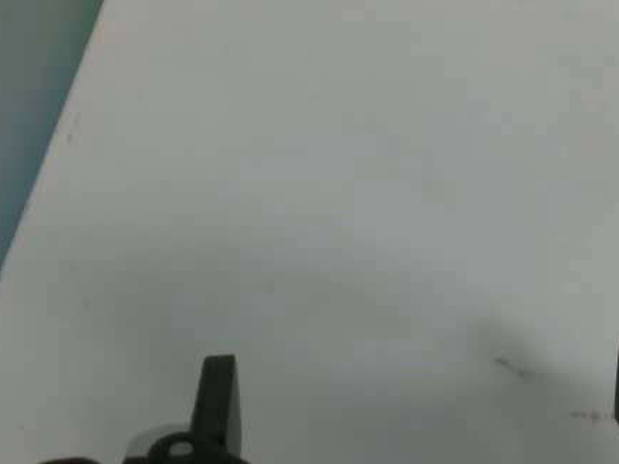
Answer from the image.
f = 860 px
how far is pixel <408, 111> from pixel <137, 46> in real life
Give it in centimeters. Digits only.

9.5

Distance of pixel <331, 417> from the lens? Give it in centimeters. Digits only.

25.7

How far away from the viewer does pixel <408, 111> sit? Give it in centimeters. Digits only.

26.7

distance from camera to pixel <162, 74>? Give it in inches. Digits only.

11.3

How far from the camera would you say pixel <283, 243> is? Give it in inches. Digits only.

10.6

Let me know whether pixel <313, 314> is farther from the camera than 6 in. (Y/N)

Y

